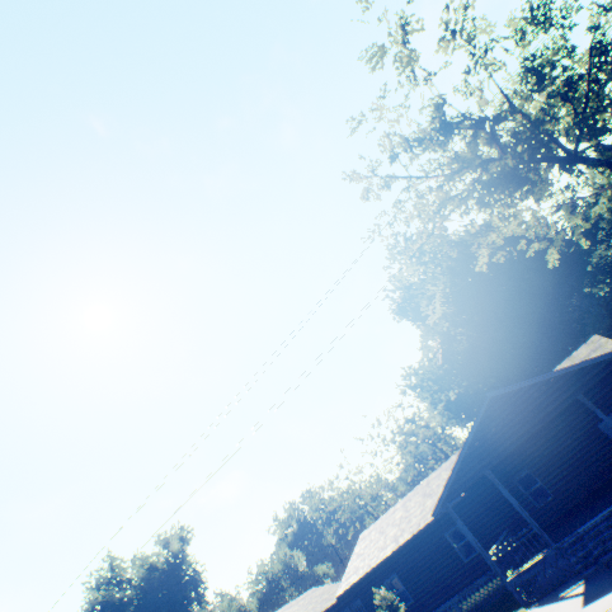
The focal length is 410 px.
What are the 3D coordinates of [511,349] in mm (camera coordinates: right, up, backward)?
(18124, -3842, -36520)

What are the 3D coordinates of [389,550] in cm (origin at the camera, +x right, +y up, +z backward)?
(480, -1413, -2374)

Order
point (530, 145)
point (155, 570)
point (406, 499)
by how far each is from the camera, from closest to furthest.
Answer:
point (530, 145) → point (406, 499) → point (155, 570)

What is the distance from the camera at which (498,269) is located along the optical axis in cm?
4378

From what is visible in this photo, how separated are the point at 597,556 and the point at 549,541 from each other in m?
2.01

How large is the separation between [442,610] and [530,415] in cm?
1317

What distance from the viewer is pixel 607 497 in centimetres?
1806

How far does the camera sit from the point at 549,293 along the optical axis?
4366 cm

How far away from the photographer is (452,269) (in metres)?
42.1

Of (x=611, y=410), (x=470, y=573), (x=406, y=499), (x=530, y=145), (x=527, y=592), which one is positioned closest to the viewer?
(x=530, y=145)

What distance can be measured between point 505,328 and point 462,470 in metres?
24.9

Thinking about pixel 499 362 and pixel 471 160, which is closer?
pixel 471 160

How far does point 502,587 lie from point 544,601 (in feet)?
27.1

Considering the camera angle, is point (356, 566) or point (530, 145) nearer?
point (530, 145)

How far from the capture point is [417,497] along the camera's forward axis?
27433 millimetres

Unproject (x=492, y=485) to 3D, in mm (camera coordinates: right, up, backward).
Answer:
(10054, -9706, -22338)

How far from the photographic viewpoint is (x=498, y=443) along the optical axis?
18118 mm

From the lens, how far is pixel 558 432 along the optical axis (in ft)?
69.4

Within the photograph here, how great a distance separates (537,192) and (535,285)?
81.6 ft

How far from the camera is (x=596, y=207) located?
2128 inches

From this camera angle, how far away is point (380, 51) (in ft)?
54.1

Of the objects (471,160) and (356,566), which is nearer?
(471,160)

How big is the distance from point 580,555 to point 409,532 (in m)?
10.0
